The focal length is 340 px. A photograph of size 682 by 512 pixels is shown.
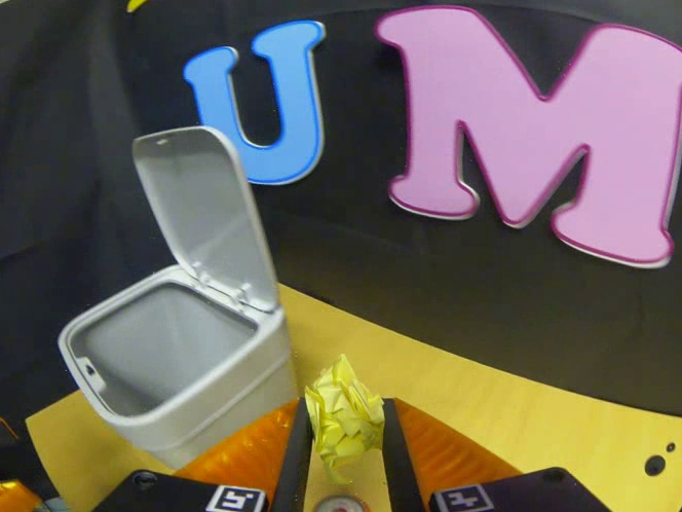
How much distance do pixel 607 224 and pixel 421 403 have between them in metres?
0.401

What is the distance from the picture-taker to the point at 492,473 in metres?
0.069

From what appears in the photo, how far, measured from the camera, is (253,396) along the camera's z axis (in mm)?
251

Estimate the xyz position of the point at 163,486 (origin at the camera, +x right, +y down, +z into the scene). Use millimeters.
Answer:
(-47, 68, 55)

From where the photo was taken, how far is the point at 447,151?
1.090 feet

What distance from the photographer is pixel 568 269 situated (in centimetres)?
31.9

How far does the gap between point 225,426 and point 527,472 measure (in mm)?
425

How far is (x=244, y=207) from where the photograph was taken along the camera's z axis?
8.70 inches

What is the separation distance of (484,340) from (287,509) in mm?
484

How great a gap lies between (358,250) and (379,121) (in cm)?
22.7

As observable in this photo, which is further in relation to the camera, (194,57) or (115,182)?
(115,182)

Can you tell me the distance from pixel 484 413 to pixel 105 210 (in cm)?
95.3

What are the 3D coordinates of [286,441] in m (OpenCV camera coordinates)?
(-0.020, 0.076, 0.100)

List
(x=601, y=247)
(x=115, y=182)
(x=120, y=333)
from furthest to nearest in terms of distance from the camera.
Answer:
(x=115, y=182) → (x=120, y=333) → (x=601, y=247)

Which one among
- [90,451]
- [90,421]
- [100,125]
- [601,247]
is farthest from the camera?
[100,125]

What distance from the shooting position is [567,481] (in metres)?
0.049

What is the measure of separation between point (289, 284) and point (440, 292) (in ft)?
1.120

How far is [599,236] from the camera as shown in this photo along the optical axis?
273mm

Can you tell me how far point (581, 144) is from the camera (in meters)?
0.237

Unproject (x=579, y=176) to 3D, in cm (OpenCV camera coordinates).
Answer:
(24.0, -9.5, 25.6)

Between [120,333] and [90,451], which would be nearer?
[120,333]

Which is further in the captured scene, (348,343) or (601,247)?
(348,343)

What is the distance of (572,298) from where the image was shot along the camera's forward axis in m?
0.334
